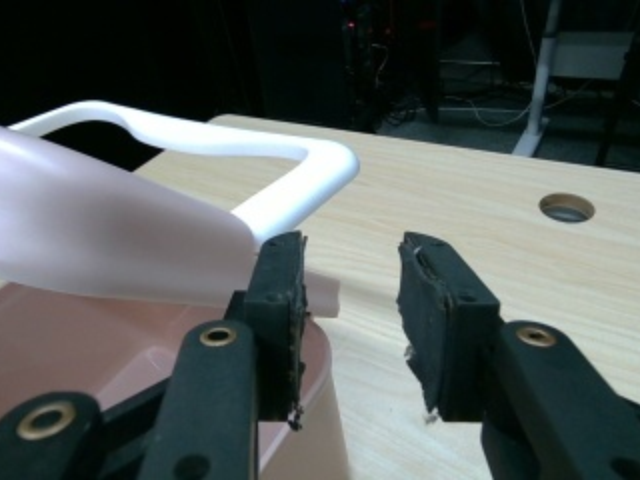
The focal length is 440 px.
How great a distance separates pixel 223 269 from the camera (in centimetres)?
14.4

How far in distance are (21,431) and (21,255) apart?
0.224 feet

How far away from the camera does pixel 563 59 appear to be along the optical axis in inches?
56.46

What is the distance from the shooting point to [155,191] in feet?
0.373

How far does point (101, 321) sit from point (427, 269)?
0.310 m

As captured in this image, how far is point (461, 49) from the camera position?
201.5cm

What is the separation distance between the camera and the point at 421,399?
0.306 m

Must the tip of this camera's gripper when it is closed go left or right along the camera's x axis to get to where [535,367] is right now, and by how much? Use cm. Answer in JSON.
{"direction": "right", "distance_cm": 2.3}

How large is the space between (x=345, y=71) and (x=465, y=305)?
1681 mm

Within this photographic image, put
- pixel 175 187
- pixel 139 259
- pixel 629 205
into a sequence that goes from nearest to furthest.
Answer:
pixel 139 259 → pixel 629 205 → pixel 175 187

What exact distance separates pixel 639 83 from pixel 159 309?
1.198m

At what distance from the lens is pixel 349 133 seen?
620 millimetres

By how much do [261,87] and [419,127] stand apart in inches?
27.11

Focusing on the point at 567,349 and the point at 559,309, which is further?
the point at 559,309

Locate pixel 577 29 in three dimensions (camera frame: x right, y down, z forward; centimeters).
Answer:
(84.4, -69.3, 142.4)

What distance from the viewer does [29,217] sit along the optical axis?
105mm

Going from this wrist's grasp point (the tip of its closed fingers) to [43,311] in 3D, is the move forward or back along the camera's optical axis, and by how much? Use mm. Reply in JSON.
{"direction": "forward", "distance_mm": 178}

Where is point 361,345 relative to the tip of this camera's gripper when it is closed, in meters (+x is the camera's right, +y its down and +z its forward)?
(0.025, 0.077, 0.235)

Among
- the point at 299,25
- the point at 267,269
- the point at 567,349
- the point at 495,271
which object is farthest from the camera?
the point at 299,25

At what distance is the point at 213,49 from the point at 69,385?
1300 millimetres

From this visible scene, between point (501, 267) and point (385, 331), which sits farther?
point (501, 267)

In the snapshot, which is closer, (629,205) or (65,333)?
(65,333)

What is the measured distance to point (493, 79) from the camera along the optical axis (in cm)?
198.4

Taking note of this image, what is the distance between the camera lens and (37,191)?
0.345ft

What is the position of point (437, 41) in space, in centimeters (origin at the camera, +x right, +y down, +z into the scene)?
(41.1, -70.0, 152.5)

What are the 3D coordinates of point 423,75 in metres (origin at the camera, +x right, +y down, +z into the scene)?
(0.409, -0.655, 1.725)

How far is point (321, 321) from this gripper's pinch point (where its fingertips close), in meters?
0.267
